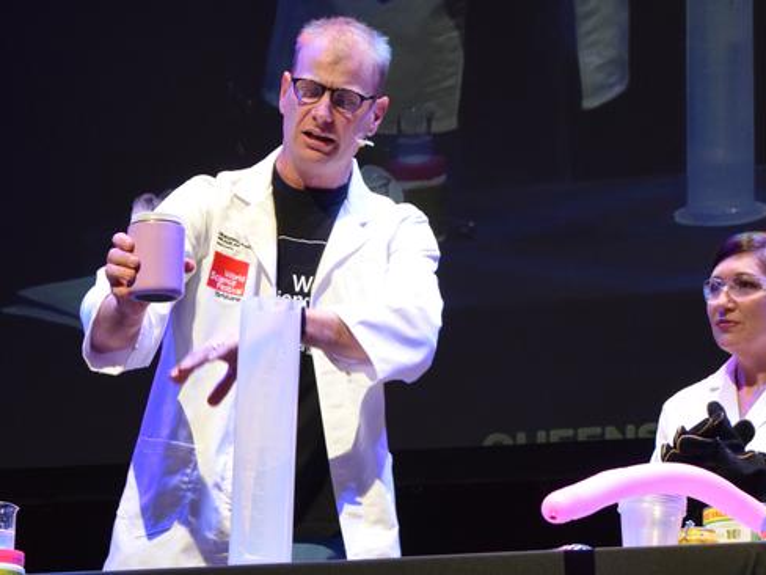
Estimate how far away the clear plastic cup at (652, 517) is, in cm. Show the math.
Edges: (617, 509), (687, 509)
True span ~ 10.5 cm
Apparent span = 687 - 617 = 70 px
Focal length ~ 5410 px
Depth = focal length * true span / apparent span = 5410 * 10.5 / 70 = 811.5 cm
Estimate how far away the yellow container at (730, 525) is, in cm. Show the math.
Edges: (704, 508), (759, 540)
True span ~ 9.6 cm
Apparent span = sqrt((759 - 704)**2 + (540 - 508)**2) = 64 px
Depth = focal length * true span / apparent span = 5410 * 9.6 / 64 = 811.5 cm
